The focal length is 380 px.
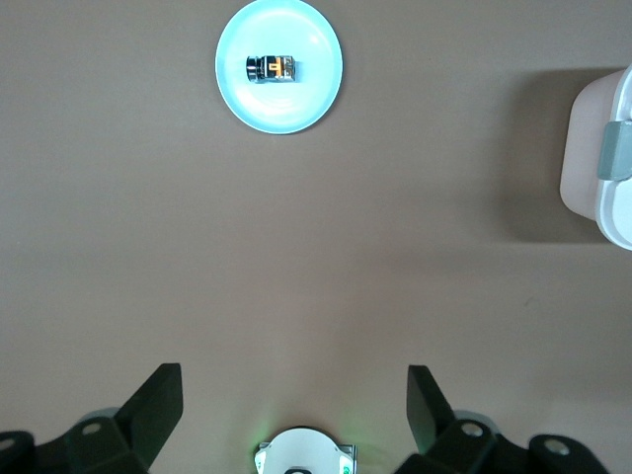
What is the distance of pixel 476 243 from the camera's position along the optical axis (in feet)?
2.029

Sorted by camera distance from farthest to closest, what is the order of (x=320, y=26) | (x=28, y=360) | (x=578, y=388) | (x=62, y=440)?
(x=28, y=360), (x=578, y=388), (x=320, y=26), (x=62, y=440)

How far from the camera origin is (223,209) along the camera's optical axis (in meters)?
0.627

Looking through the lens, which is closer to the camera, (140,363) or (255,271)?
(255,271)

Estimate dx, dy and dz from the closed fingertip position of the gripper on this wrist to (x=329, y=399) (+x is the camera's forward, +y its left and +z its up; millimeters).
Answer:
(542, -29, -231)

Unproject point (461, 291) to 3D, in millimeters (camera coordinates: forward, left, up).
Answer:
(641, -239, -85)

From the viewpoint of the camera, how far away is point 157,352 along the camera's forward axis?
2.298 feet

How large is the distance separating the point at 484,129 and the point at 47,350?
856mm

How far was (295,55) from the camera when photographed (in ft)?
1.829

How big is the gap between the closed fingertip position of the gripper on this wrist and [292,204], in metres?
0.471

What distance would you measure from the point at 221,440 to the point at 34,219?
1.735 feet

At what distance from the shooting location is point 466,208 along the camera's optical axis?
0.606m

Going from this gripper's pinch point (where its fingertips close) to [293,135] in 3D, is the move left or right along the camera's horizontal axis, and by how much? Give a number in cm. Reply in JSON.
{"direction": "left", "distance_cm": 2.9}

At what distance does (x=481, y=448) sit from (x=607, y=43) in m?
0.661

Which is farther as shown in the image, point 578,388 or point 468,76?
point 578,388

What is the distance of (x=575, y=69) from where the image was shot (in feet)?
1.794

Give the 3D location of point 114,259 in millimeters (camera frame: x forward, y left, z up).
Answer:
(659, 355, -31)

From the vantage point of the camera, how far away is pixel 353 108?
577 mm

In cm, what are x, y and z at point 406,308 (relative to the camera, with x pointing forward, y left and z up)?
(65.3, -14.9, -11.5)

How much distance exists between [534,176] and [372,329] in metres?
0.358

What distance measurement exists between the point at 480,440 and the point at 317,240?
537 millimetres

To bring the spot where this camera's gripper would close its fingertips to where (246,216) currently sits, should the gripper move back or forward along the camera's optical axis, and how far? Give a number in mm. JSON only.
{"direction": "forward", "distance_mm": 463}

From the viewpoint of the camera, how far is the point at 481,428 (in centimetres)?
10.4

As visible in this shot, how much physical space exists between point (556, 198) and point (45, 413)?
1008mm

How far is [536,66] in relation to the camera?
549 millimetres

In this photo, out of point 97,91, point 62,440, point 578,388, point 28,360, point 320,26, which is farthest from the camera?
point 28,360

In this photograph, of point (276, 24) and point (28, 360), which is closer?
point (276, 24)
